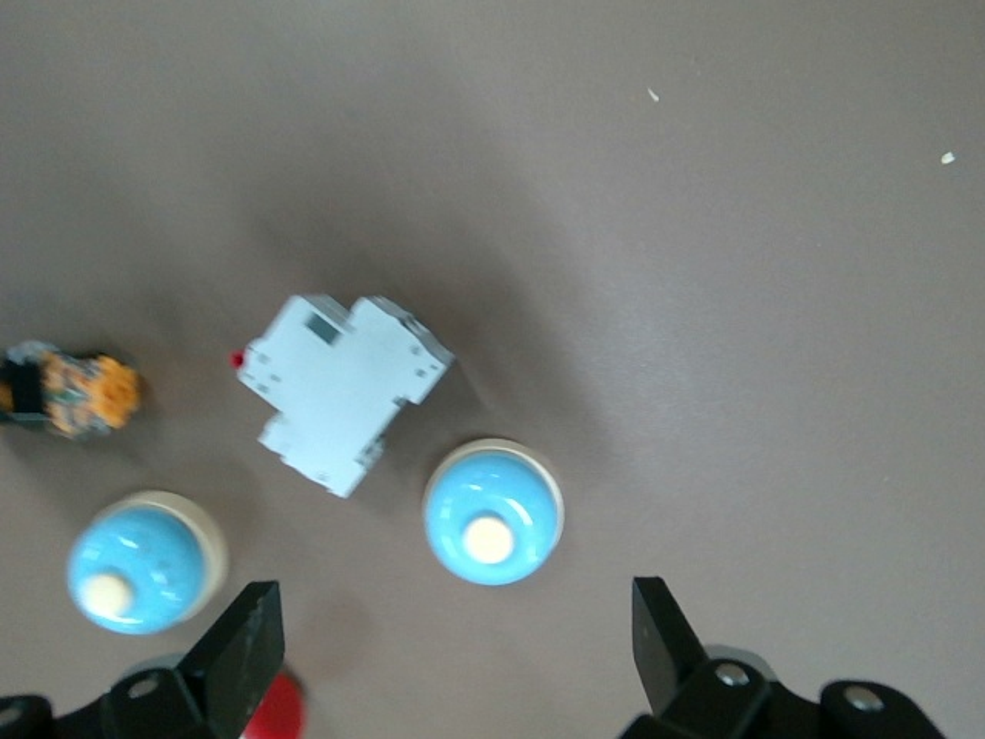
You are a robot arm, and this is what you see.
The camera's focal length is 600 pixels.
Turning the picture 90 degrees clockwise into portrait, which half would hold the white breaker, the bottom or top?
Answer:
top
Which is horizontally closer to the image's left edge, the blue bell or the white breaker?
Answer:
the white breaker
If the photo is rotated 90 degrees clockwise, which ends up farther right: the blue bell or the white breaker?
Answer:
the white breaker
